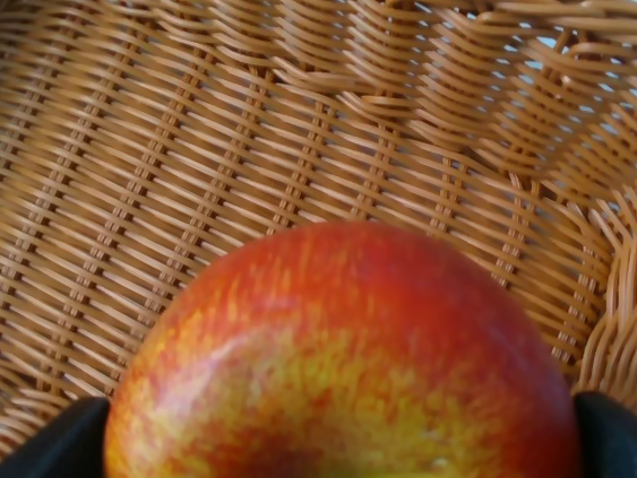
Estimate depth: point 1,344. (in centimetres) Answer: 23.9 centimetres
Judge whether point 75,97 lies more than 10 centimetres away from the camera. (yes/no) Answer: Yes
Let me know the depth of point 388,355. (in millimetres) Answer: 86 millimetres
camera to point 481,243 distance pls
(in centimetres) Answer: 23.2 centimetres
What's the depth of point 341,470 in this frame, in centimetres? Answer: 9.1 centimetres
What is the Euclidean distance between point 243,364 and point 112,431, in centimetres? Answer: 2.5 centimetres
